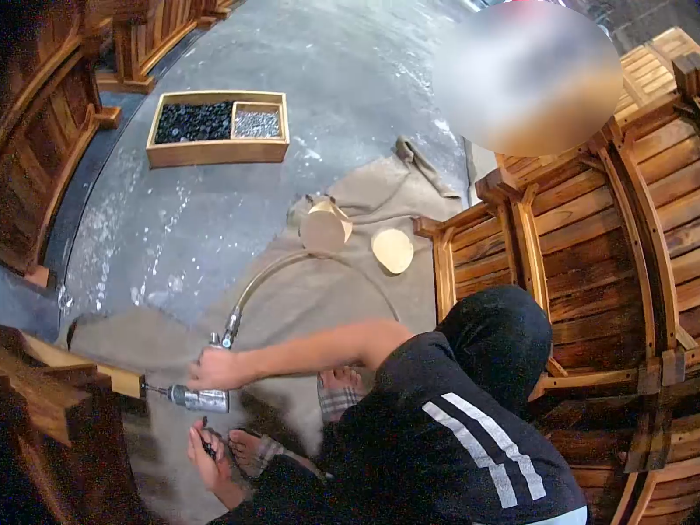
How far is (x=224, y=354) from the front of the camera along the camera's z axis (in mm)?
410

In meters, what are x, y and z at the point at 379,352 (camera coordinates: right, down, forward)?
(0.037, 0.116, 0.333)

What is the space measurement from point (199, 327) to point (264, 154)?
17.06 inches

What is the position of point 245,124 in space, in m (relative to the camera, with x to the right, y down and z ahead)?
(-0.281, -0.356, 0.599)

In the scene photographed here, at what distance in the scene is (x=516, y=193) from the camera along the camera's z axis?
1.753 ft

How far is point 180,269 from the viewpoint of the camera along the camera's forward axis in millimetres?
500

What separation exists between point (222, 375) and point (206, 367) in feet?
0.117

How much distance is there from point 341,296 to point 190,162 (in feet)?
1.653

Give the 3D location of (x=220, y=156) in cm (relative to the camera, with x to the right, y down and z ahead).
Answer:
(-32.3, -25.4, 56.6)

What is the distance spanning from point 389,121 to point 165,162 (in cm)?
79.2

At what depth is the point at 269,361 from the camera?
0.393 metres

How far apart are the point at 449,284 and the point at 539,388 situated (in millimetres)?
424

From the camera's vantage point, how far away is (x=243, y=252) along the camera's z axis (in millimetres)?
571

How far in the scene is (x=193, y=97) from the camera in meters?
0.536

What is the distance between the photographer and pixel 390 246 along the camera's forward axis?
70.3cm

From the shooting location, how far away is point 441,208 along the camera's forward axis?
0.888 metres

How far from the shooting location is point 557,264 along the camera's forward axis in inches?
18.29

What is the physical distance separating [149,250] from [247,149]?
1.097 ft
